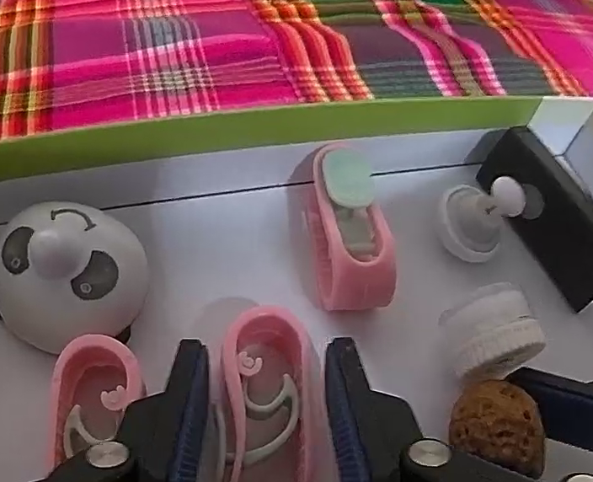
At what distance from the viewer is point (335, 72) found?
0.214 meters

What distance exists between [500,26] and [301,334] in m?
0.242

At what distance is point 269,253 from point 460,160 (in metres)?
0.083

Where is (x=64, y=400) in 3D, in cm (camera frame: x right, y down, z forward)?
(-5.2, 3.7, 10.5)

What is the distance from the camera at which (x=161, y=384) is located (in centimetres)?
12.7

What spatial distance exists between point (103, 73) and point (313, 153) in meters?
0.096

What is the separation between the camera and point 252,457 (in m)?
0.108

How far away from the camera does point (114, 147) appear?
0.135 meters

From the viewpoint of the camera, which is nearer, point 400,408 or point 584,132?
point 400,408

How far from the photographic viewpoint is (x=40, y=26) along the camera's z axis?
20.1 centimetres

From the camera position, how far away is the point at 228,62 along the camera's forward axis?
20.5 cm

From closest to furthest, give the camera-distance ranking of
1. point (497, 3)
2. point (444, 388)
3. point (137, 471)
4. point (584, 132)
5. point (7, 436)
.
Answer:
point (137, 471)
point (7, 436)
point (444, 388)
point (584, 132)
point (497, 3)

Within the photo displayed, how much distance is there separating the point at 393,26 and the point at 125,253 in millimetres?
190

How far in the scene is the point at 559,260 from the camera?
161 mm

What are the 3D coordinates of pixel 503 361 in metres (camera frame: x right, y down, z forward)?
(0.054, 0.032, 0.126)

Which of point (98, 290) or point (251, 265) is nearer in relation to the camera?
point (98, 290)

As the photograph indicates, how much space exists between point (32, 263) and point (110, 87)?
0.095 meters

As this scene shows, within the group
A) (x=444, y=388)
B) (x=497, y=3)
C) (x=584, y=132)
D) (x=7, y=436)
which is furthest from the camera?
(x=497, y=3)

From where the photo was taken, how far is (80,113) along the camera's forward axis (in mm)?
176

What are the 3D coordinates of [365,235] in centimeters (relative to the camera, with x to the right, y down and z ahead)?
(1.9, -0.1, 14.4)

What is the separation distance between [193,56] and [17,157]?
0.101 m

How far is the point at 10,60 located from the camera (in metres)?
0.187
